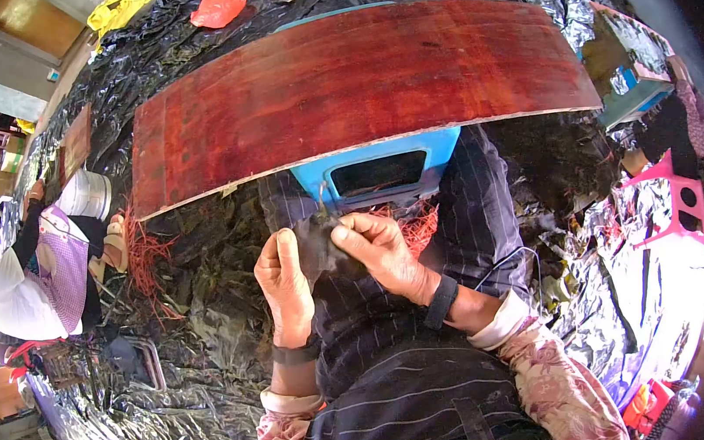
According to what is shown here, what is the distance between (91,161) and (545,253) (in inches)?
79.20

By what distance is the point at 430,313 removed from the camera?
0.30 m

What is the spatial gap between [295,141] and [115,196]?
1151 millimetres

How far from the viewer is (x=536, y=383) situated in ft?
0.57

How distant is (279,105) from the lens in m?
0.36

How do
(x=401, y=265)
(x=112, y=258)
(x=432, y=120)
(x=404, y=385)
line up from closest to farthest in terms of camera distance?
1. (x=404, y=385)
2. (x=401, y=265)
3. (x=432, y=120)
4. (x=112, y=258)

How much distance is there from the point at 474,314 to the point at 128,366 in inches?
54.40

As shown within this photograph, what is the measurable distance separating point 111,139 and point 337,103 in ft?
4.38

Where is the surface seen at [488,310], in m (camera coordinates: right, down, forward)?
(0.172, 0.110, 0.290)

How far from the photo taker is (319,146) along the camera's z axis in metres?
0.35

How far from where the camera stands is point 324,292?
458 mm

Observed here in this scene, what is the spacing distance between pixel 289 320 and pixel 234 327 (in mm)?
539

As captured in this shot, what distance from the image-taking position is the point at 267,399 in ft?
0.97

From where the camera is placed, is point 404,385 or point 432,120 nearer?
point 404,385

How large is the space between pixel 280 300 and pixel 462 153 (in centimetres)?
47.1

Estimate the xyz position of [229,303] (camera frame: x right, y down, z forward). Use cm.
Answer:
(-35.8, 24.8, 70.9)

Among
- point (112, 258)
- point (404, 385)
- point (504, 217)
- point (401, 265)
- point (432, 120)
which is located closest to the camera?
point (404, 385)

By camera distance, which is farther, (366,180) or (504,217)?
(366,180)

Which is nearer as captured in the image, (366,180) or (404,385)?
(404,385)

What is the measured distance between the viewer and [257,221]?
789mm

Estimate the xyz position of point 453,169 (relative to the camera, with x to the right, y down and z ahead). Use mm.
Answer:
(220, -107, 543)

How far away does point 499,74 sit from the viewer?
328mm

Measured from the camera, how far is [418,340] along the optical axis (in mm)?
315
